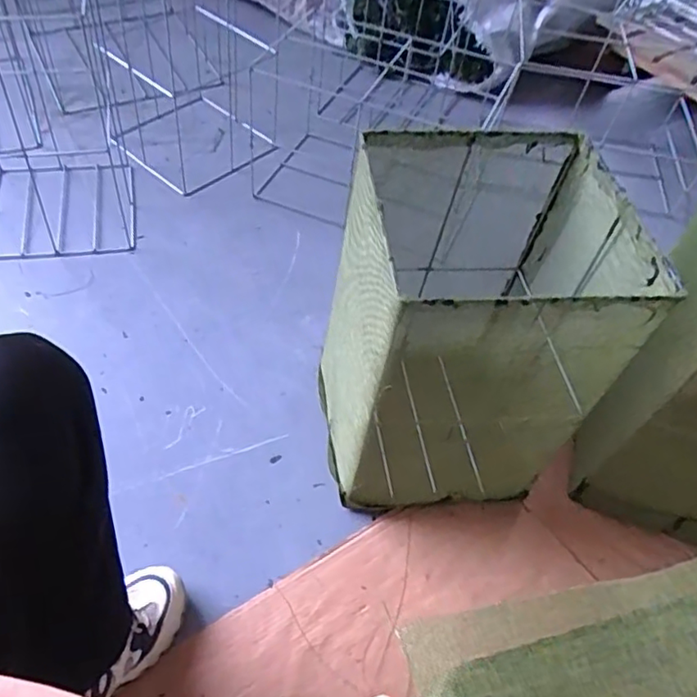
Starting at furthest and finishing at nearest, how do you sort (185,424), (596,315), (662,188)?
(662,188) > (185,424) > (596,315)

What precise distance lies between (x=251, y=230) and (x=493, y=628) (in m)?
1.011

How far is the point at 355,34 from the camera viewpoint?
1.597 metres

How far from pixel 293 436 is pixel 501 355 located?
15.73 inches

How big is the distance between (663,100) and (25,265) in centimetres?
143.4

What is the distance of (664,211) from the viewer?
1.410 m

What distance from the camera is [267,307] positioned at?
3.548 feet

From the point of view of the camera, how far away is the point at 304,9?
179.8cm

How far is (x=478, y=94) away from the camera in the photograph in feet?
5.249

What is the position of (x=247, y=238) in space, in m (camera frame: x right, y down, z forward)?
(-0.208, -0.221, 1.222)

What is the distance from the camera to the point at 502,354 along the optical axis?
2.026 ft

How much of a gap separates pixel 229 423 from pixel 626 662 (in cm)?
65.7

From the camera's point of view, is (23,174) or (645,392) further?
(23,174)

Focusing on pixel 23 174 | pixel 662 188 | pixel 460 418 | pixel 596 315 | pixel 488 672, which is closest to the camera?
pixel 488 672

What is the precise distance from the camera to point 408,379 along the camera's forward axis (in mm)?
644

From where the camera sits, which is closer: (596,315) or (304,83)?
(596,315)

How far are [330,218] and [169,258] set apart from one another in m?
0.332

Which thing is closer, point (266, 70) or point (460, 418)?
point (460, 418)

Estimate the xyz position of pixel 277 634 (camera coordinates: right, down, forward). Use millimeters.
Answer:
(-90, 360, 729)

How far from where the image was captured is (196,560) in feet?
2.528

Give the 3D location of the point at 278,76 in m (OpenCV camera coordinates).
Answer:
(-0.146, -0.542, 1.231)

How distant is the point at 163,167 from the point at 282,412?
689 millimetres

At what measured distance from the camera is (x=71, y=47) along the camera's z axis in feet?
5.319
